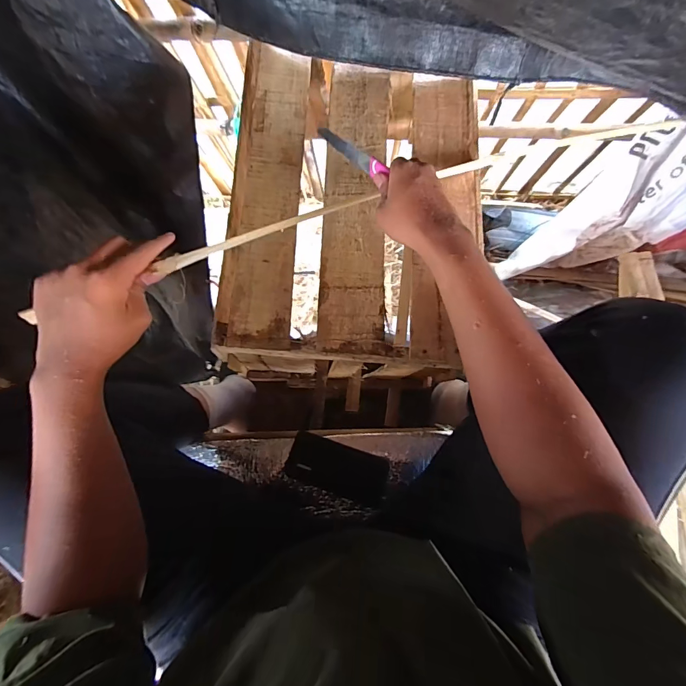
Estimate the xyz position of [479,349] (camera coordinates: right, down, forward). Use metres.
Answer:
(0.117, 0.005, 0.326)

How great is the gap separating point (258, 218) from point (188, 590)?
0.445 m

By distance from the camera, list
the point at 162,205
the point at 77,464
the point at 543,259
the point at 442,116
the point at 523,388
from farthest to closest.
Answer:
the point at 543,259
the point at 162,205
the point at 442,116
the point at 77,464
the point at 523,388

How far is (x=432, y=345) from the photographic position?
0.472 meters

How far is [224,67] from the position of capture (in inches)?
32.73

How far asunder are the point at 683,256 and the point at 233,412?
138.5 centimetres

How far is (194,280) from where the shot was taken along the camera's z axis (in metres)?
0.961

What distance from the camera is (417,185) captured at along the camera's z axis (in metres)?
0.384

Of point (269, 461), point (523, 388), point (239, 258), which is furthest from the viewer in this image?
point (269, 461)

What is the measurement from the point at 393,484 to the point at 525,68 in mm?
665

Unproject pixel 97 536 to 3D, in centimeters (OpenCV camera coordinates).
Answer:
(-21.9, 17.3, 34.0)

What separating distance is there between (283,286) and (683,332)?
39.8cm

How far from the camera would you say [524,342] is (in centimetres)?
30.8

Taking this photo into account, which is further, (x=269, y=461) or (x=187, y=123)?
(x=187, y=123)

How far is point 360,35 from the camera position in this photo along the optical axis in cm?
52.9

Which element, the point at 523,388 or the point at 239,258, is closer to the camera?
the point at 523,388

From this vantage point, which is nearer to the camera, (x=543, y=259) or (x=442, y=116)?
(x=442, y=116)

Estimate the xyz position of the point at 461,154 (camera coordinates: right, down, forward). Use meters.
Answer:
(0.164, -0.261, 0.528)

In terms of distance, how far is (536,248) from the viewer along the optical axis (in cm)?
104.9

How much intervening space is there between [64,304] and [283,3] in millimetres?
488

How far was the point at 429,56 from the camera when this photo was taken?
53.8 cm

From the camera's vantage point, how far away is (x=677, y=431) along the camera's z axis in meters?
0.307

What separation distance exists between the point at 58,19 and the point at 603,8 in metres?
0.728
